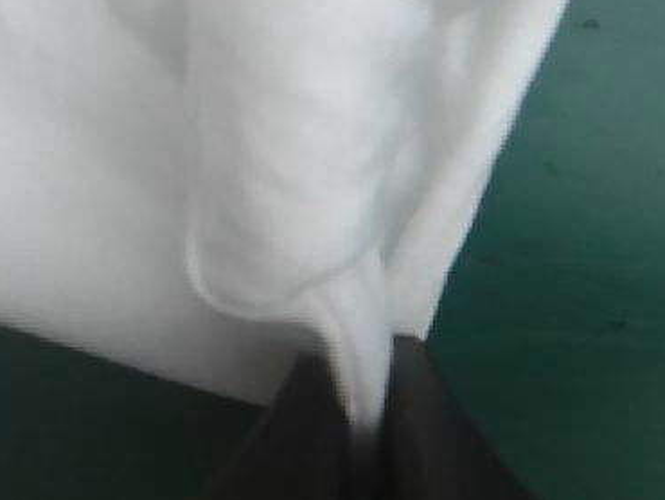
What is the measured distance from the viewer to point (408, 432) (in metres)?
0.09

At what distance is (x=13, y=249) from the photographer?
126mm

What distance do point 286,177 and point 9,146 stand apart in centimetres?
3.9

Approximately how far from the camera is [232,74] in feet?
0.36

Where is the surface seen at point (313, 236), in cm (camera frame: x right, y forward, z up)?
(-0.2, 11.6, 0.2)

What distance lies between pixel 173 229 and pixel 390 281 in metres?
0.03

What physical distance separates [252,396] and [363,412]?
0.03 meters

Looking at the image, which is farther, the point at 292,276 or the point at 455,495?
the point at 292,276

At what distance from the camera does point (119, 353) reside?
5.15 inches

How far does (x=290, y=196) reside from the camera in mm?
115

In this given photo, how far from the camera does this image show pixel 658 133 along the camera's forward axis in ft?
0.38

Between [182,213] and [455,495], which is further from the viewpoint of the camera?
[182,213]

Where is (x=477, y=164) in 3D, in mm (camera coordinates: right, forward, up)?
(19, 117, 11)

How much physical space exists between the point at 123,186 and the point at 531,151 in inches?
2.20

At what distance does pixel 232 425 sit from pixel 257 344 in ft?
0.04

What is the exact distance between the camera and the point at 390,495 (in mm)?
94

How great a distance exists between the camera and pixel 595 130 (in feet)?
0.39

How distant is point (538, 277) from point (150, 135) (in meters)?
0.06

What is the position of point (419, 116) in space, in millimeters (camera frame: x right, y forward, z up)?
(12, 116, 18)

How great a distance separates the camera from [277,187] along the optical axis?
0.375 ft

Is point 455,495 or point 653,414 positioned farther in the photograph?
point 653,414
